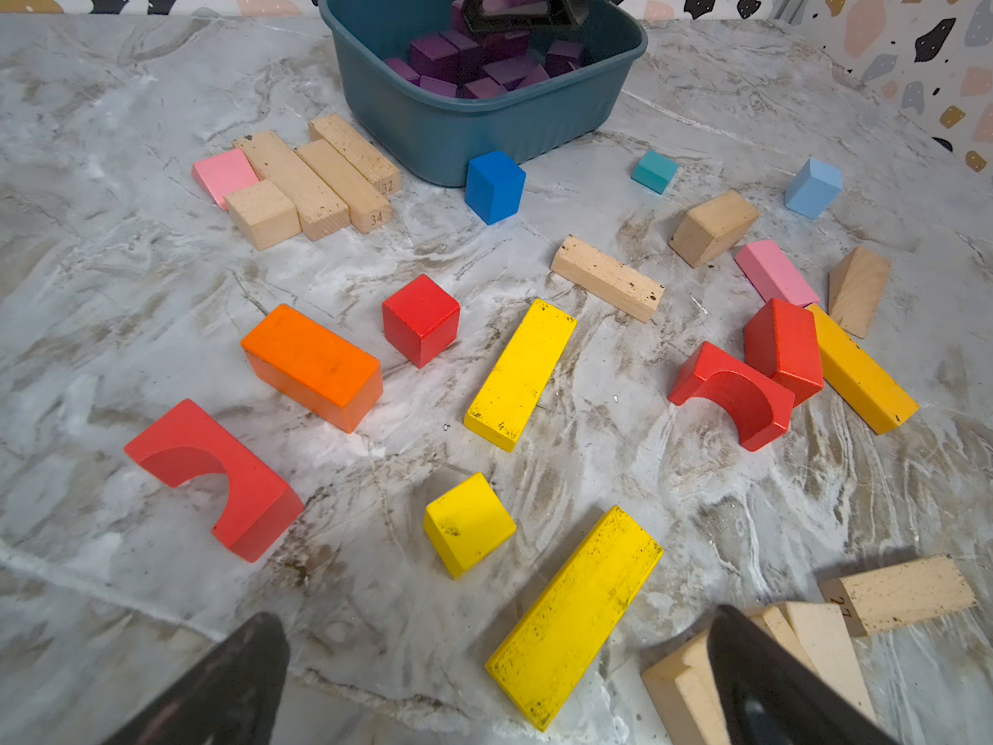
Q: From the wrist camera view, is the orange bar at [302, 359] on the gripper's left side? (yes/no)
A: Yes.
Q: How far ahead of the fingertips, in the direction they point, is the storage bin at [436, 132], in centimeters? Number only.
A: 24.1
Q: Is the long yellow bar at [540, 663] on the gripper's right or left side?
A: right
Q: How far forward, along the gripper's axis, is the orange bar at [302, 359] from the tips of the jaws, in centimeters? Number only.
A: 11.3
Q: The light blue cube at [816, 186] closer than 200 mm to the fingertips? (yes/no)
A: No.
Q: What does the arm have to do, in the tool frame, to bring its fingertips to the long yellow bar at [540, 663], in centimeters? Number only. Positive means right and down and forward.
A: (1.6, 7.4, 3.9)
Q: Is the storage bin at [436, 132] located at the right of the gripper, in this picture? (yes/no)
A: No.
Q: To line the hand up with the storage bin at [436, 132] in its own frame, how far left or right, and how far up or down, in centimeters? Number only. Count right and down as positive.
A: (-3.8, -10.3)
